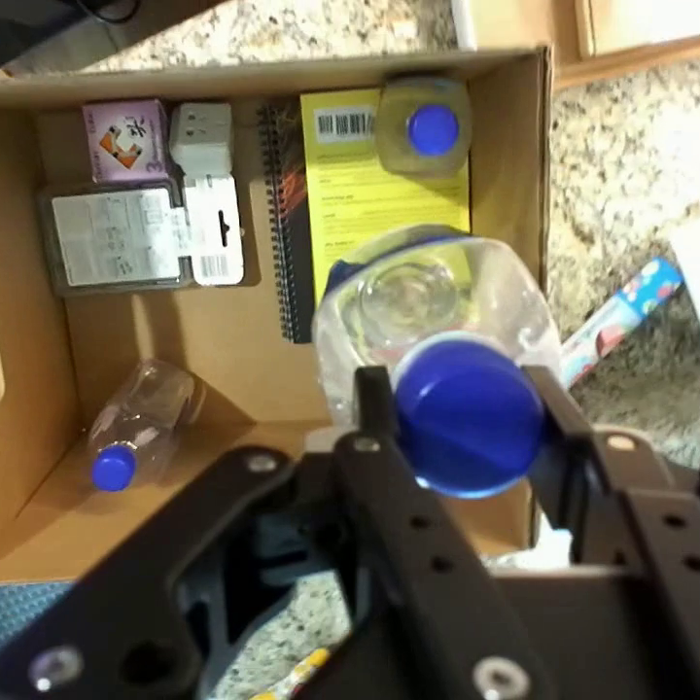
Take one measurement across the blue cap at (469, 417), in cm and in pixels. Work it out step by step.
True span ≈ 3.4 cm
Edges: (469, 341), (469, 497)
Span in the image = 497 − 341 = 156 px
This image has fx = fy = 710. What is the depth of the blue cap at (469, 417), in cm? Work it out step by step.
Distance from the camera = focal length × true span / span in the image = 710 × 3.4 / 156 = 15.5 cm
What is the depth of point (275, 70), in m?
0.407
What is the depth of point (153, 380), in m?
0.666
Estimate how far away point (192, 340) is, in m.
0.680
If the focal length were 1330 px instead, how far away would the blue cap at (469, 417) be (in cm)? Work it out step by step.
Distance from the camera = focal length × true span / span in the image = 1330 × 3.4 / 156 = 29.0 cm
